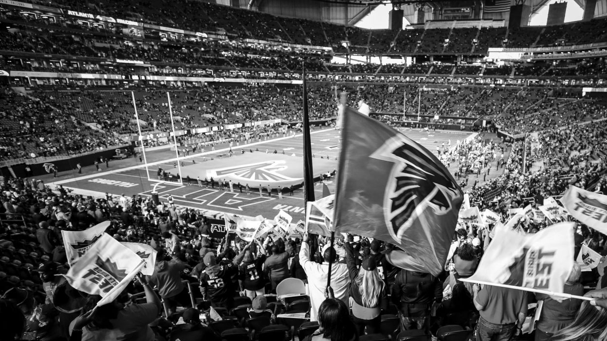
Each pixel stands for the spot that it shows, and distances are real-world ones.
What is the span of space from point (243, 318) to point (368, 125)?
3879 millimetres

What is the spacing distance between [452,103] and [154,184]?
66478 millimetres

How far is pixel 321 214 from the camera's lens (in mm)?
7759

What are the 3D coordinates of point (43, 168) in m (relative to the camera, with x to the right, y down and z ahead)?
(-23.39, -0.15, 30.26)

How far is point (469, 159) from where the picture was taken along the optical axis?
1345 inches

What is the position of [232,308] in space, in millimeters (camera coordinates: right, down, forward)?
(-1326, 2569, 6249)

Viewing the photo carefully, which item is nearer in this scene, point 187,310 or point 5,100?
point 187,310

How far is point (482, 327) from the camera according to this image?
416 centimetres

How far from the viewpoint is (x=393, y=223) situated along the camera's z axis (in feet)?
13.7

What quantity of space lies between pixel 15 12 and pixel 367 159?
202 feet

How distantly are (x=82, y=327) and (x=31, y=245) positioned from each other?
315 inches

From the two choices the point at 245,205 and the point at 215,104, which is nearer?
the point at 245,205

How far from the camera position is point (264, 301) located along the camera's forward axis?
495 cm

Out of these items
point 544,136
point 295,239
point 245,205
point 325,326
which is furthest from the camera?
point 544,136

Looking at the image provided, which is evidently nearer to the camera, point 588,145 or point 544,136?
point 588,145

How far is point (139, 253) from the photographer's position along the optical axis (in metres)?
6.52

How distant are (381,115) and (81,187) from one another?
6155 cm

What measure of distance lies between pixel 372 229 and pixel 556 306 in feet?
7.10

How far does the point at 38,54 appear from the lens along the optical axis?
45.5 m

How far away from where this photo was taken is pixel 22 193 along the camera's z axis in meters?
17.5

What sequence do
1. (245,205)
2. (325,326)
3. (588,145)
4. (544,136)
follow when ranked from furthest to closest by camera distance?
(544,136), (588,145), (245,205), (325,326)

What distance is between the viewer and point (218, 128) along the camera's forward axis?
2291 inches

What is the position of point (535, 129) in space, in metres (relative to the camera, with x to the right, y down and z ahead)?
(35.00, -6.14, 50.48)
